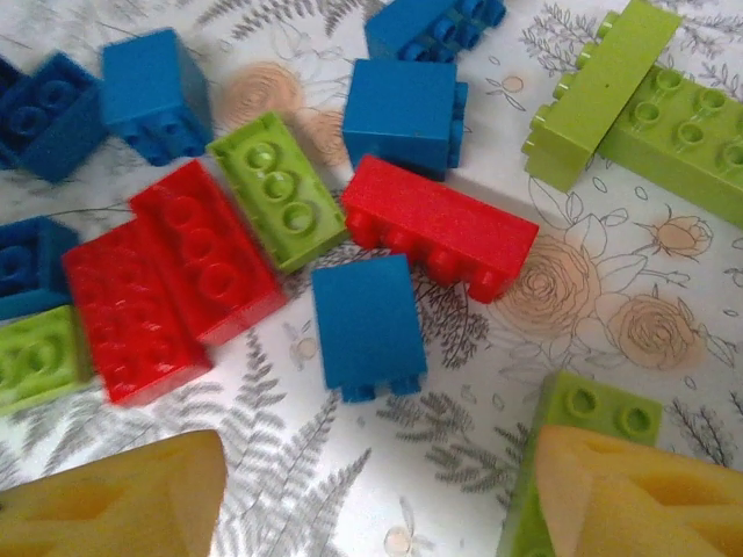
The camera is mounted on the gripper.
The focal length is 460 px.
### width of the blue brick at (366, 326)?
3.1 cm

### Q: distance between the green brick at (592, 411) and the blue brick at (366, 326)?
7.2 cm

